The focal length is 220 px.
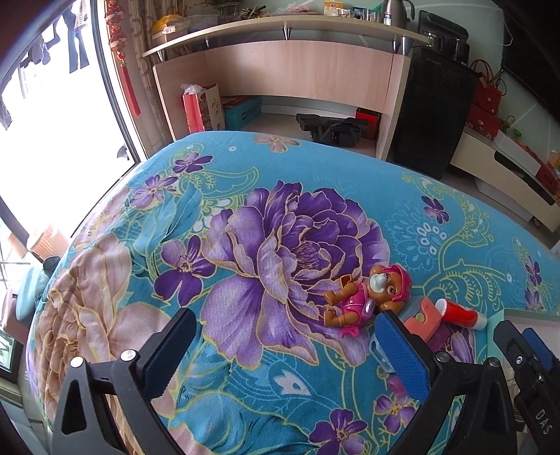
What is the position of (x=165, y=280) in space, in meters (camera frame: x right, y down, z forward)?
(-0.118, 0.033, 0.188)

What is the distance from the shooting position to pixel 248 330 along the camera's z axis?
0.167 metres

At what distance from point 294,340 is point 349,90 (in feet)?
4.306

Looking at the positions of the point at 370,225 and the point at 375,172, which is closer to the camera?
the point at 370,225

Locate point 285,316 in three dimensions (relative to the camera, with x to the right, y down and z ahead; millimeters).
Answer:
(1, 58, 174)

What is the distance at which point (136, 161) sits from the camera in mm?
1192

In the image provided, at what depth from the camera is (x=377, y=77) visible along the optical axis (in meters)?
0.825

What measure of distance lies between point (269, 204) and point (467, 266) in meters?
0.255

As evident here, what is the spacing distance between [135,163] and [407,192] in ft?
5.466

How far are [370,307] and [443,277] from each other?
0.117m

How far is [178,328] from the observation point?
87mm

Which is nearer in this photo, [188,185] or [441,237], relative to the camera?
[441,237]

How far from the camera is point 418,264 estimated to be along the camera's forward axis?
195 millimetres

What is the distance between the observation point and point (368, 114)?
1.046 meters

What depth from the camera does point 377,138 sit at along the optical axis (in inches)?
40.99

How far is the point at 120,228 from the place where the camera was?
217mm

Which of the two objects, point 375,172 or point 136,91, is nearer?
point 375,172

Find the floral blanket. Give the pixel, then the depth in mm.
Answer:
(280, 216), 234 mm
